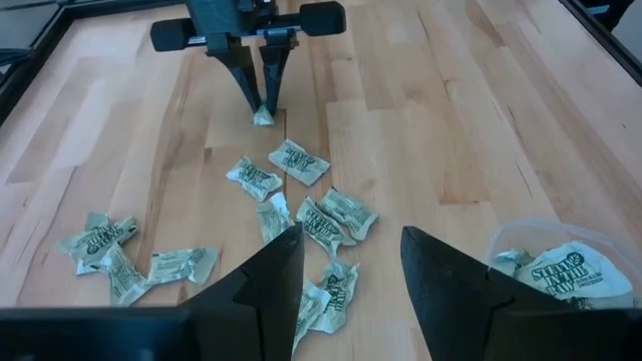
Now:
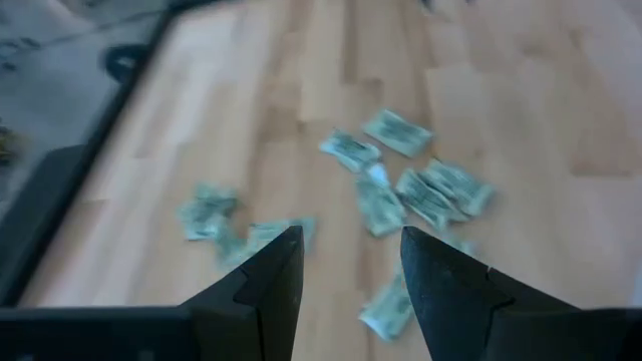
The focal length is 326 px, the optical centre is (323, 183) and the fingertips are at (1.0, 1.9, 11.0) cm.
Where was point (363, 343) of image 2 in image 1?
out of view
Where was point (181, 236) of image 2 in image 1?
[70, 270]
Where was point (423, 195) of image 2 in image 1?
[319, 222]
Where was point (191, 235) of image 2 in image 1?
[82, 269]
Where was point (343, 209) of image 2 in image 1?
[246, 237]
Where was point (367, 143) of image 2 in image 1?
[271, 173]
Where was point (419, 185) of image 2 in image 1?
[316, 212]
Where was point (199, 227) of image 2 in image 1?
[92, 259]
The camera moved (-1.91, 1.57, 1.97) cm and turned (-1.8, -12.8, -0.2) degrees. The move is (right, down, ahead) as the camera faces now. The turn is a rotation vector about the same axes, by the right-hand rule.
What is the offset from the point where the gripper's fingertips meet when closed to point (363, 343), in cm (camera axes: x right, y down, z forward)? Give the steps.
Same point in image 1: out of view, so can't triangulate
Depth by eye ≈ 20.9 cm
Right of the camera = (x - centre x) × depth / focal length = (363 - 323) × 20.9 / 326 = 2.6 cm
Down from the camera = (y - centre y) × depth / focal length = (343 - 183) × 20.9 / 326 = 10.3 cm
Offset = (right, down, depth) - fingertips = (2.6, 10.3, 20.9) - (1.0, 1.9, 11.0) = (1.6, 8.4, 9.9) cm
If I closed now, would that point be between the fingertips? no
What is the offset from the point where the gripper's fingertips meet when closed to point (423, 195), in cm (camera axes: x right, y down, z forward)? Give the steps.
Same point in image 1: (319, 222)
Lens distortion: small
Without the rotation = (319, 222) rotated by (1.8, 12.8, 0.2) degrees = (393, 212)
Parallax in x = 393 - 423 = -30 px
Pixels from centre = 393 - 323 = 70 px
Depth = (focal length × move right - pixels from centre × move ahead) / parallax = (326 × (-1.91) - 70 × 1.97) / (-30) = (-622.66 - 137.9) / (-30) = -760.56 / (-30) = 25.4 cm
Right of the camera = (x - centre x) × depth / focal length = (423 - 323) × 25.4 / 326 = 7.8 cm
Down from the camera = (y - centre y) × depth / focal length = (195 - 183) × 25.4 / 326 = 0.9 cm
Offset = (right, down, depth) - fingertips = (7.8, 0.9, 25.4) - (1.0, 1.9, 11.0) = (6.8, -1.0, 14.4) cm
If I closed now, would that point be between the fingertips? no
